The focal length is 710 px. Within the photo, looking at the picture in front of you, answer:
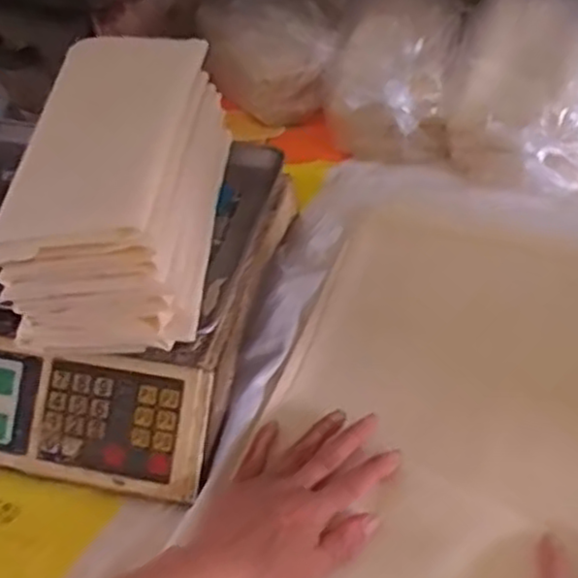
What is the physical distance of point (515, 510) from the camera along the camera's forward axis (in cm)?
47.3

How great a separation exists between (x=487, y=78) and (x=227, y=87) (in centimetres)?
31.1

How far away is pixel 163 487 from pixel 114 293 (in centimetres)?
15.1

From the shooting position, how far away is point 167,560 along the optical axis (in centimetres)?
44.1

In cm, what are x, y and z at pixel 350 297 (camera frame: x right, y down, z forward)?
(5.6, 0.7, 64.3)

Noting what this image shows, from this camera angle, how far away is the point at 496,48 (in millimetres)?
733

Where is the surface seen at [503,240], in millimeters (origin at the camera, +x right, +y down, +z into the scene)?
(197, -44, 648)

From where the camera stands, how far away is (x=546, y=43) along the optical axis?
72.6 cm

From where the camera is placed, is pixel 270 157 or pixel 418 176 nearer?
pixel 270 157

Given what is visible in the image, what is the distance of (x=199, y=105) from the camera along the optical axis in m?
0.590

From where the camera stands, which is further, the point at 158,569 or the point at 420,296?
the point at 420,296

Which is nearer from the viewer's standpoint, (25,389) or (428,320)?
(25,389)

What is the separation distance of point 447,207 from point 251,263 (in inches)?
8.41

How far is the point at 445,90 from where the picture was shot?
2.411 feet

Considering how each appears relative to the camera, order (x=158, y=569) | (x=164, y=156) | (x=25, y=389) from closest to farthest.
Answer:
(x=158, y=569), (x=164, y=156), (x=25, y=389)

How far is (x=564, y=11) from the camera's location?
2.376 feet

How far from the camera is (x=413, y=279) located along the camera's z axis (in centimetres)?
64.1

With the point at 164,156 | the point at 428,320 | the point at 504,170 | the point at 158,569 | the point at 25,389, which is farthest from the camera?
the point at 504,170

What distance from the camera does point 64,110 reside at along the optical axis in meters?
0.540

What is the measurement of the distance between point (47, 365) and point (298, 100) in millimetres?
454

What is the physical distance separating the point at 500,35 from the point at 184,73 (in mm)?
356

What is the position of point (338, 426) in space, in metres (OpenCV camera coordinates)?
(0.037, 0.102, 0.534)

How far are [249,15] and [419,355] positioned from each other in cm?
47.0
